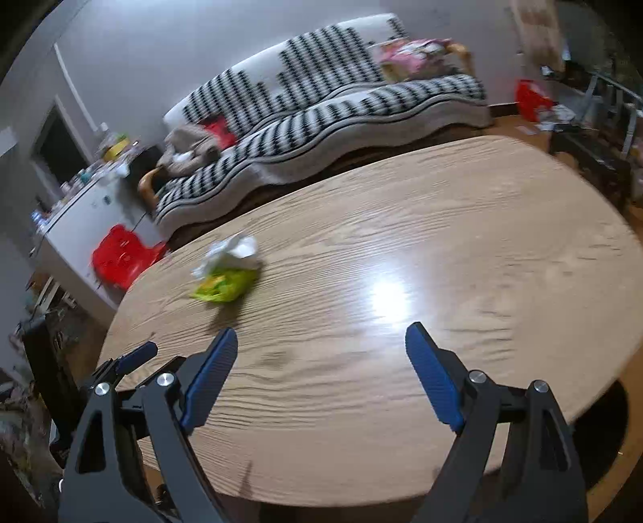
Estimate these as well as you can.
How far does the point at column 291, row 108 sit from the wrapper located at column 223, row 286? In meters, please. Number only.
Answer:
1.202
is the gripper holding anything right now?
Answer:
Nothing, the jaws are empty.
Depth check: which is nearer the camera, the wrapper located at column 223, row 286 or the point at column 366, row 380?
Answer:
point at column 366, row 380
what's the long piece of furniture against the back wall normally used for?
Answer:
It's a sofa, normally used for sitting or lounging.
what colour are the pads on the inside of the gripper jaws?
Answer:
The pads are blue.
